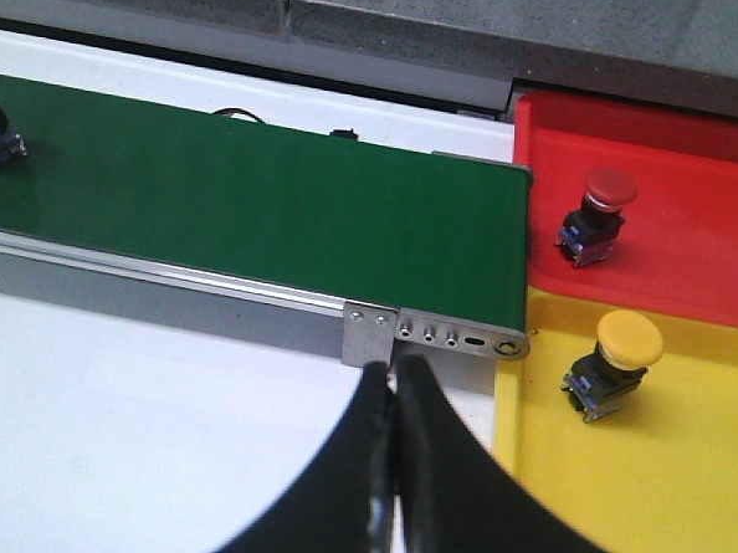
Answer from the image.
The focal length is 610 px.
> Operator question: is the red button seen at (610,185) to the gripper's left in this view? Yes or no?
no
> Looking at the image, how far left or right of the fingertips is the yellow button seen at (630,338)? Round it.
The off-center distance of the yellow button seen at (630,338) from the gripper centerline is 13 centimetres to the right.
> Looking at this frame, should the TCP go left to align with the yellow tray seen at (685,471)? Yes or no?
no
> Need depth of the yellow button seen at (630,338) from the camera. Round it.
Along the camera's viewing axis, the yellow button seen at (630,338) is 36 centimetres out.
